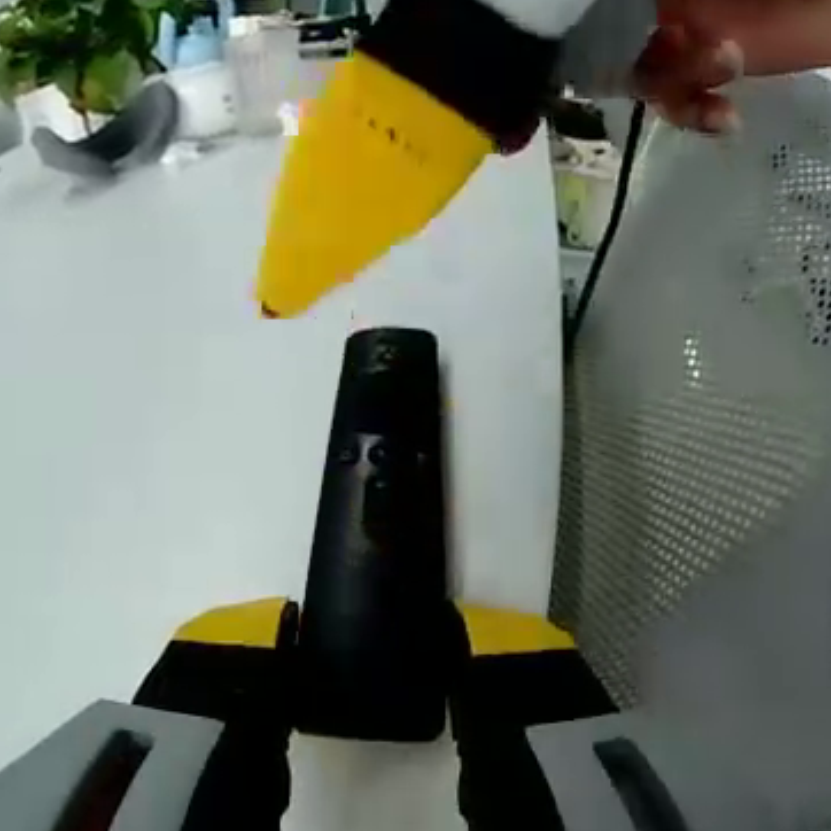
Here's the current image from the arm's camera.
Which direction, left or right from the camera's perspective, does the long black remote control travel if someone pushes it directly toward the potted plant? left
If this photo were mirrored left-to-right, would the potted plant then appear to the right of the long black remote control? yes
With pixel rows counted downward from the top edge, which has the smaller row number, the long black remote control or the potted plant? the potted plant
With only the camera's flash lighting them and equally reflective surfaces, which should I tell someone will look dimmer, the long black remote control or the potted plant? the potted plant
